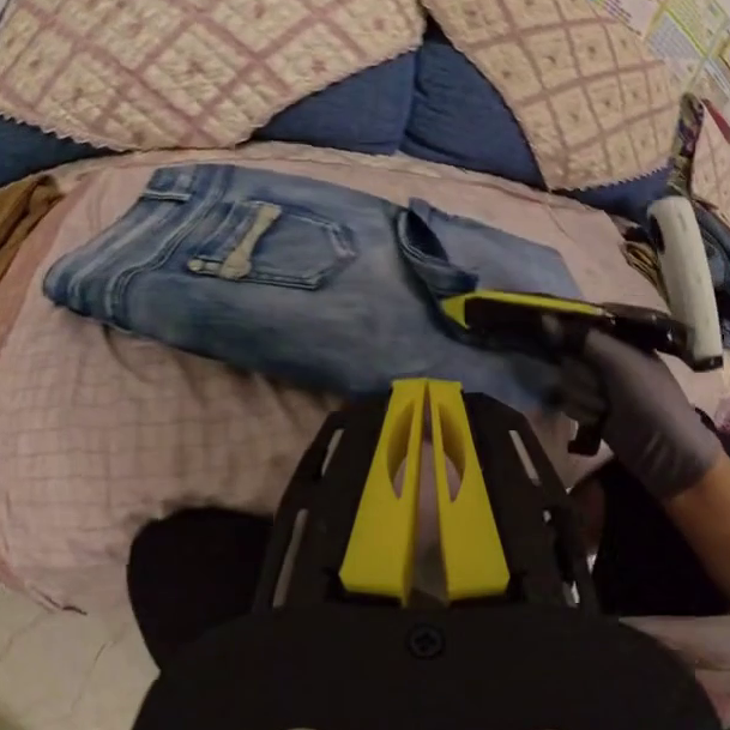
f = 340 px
What's the depth of the spot at pixel (282,97) in this frame? No need to be exact. 62 centimeters
What's the depth of the spot at pixel (167,222) in this frame? No need to be exact. 44 centimeters
What's the depth of the spot at pixel (172,525) in this frame? No need to be exact. 26 centimeters
What's the depth of the spot at pixel (284,400) in this frame? No need to be exact. 34 centimeters
What's the depth of the spot at pixel (161,429) in this frame? No need to be exact. 30 centimeters
What's the depth of the spot at pixel (236,392) in this frame? No need to be exact. 33 centimeters
